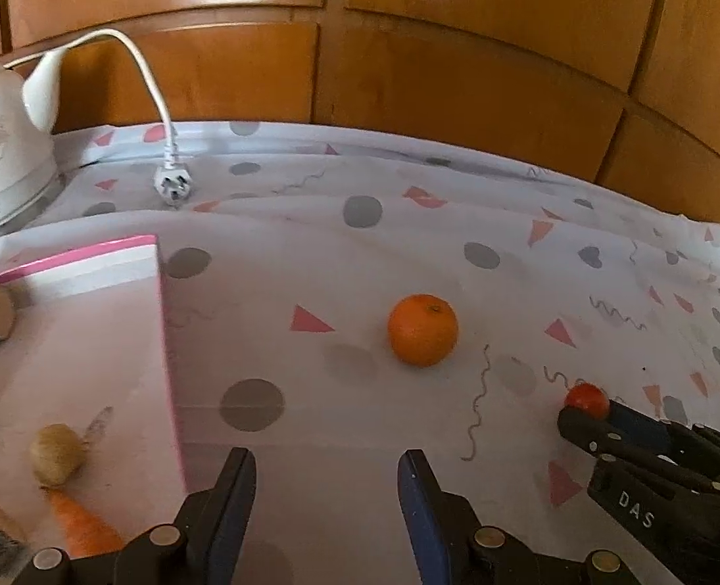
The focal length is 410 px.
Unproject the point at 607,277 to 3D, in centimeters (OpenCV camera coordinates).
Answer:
(24.3, -2.3, 34.3)

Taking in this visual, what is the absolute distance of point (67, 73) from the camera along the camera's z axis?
31.9cm

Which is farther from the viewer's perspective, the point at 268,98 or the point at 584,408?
the point at 268,98

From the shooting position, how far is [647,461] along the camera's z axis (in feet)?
0.421

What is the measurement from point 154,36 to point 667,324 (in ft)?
1.946

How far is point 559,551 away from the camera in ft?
0.480

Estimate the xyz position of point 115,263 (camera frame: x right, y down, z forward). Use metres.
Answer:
(-0.150, -0.022, 0.217)

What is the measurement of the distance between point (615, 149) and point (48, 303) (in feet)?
2.093

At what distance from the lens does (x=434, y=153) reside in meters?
0.435

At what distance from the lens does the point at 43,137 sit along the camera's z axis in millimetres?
273

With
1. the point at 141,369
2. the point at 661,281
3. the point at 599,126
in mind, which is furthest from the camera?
the point at 599,126

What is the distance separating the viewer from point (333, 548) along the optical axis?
0.445 ft

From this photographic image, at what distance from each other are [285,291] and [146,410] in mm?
110

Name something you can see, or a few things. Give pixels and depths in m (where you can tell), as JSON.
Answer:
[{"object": "carrot", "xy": [82, 525], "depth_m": 0.105}, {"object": "pink-rimmed tray", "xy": [168, 354]}, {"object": "potato", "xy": [56, 454], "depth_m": 0.120}]

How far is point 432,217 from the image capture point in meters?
0.318

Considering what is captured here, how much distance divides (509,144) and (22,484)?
54.4cm

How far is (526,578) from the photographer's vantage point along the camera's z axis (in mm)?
57

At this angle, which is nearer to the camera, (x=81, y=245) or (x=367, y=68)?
(x=81, y=245)
